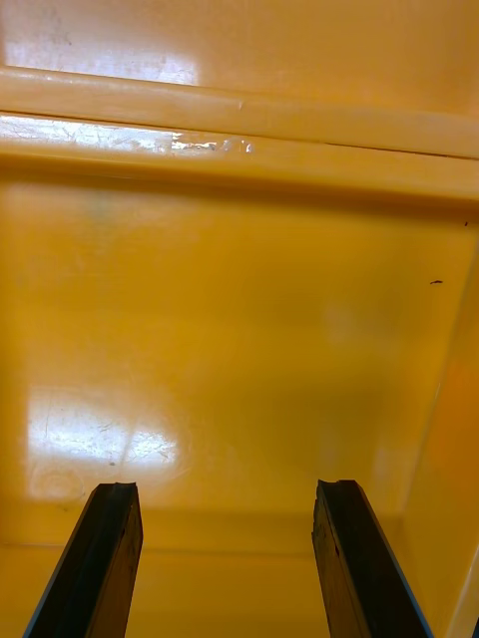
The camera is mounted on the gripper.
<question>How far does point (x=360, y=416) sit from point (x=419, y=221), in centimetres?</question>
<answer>It's about 13.2 cm.</answer>
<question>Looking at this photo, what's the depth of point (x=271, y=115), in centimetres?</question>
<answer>14.9 cm, roughly.</answer>
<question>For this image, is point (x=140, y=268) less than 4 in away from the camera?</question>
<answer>No</answer>
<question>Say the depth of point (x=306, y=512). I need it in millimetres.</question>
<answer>That's 289 mm.</answer>
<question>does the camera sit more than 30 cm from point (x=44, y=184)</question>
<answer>No</answer>
